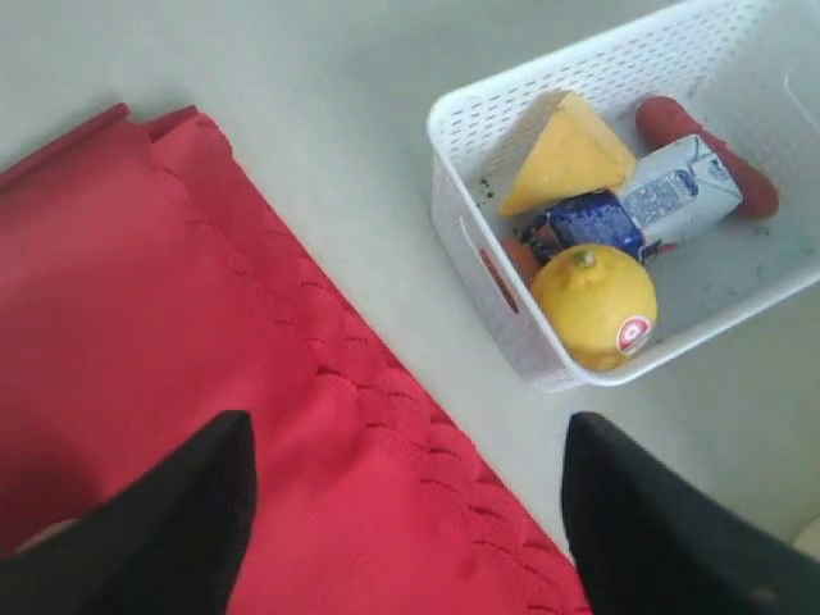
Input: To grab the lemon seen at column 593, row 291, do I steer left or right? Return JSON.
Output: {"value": "right"}
